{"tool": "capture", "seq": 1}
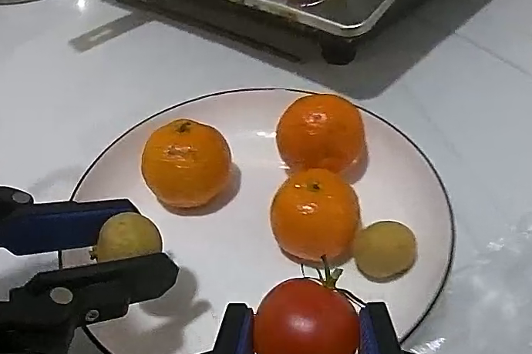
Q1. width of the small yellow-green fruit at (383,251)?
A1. About 3 centimeters.

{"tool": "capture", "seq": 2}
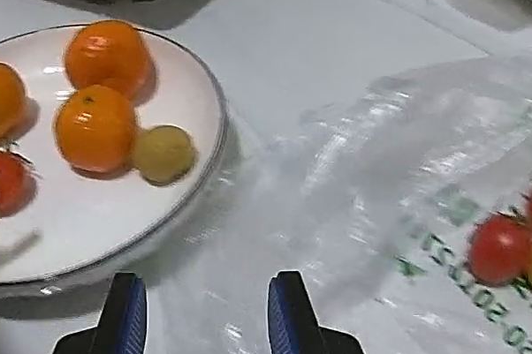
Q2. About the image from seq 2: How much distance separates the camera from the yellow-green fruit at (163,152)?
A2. 24 centimeters, roughly.

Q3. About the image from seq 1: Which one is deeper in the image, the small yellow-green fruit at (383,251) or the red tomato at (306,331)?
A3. The more distant is the small yellow-green fruit.

